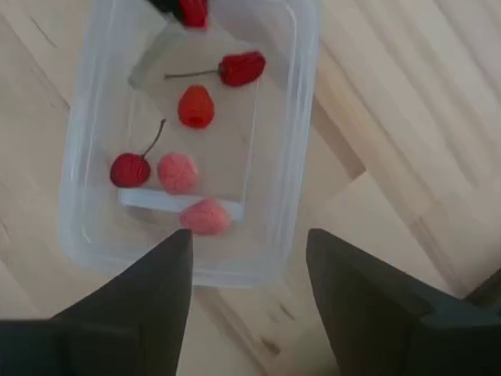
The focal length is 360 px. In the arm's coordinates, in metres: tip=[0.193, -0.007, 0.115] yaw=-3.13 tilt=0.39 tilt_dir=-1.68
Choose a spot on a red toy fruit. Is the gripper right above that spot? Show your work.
Red toy fruit: pixel (129, 166)
Spot straight below the gripper: (228, 212)
Gap right in the image ≈ -0.063 m
Gap up in the image ≈ 0.029 m
Image right, in the arm's axes = (cos(yaw), sin(yaw)) = (cos(-3.13), sin(-3.13)) = (-1.000, -0.012)
Image up, in the arm's axes = (-sin(yaw), cos(yaw)) = (0.012, -1.000)
Move = gap right × image right + gap up × image up = -0.063 × (-1.000, -0.012) + 0.029 × (0.012, -1.000) = (0.063, -0.028) m
New position = tip + move = (0.193, -0.007) + (0.063, -0.028) = (0.256, -0.035) m
Length of the move = √(0.063² + (-0.028)²) = 0.069 m
Lined up (within 0.02 m)? 0.069 ≥ 0.02, so no
